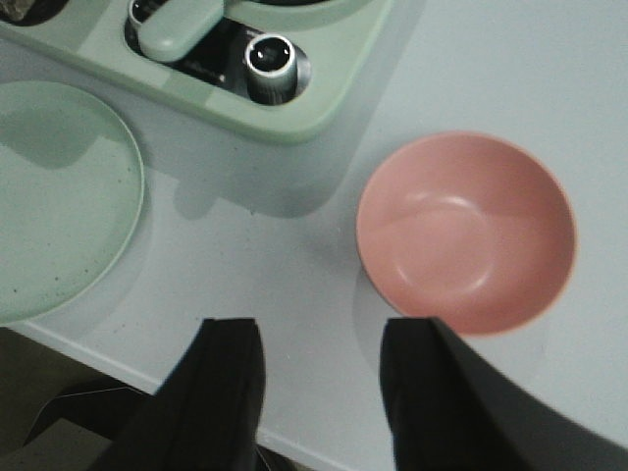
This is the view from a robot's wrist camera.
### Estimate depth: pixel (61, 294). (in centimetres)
34.0

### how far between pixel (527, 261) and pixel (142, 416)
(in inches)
11.4

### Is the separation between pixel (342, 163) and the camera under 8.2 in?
No

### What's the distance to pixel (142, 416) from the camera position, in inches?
3.1

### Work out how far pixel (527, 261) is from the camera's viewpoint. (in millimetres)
315

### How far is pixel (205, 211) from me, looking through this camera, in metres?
0.364

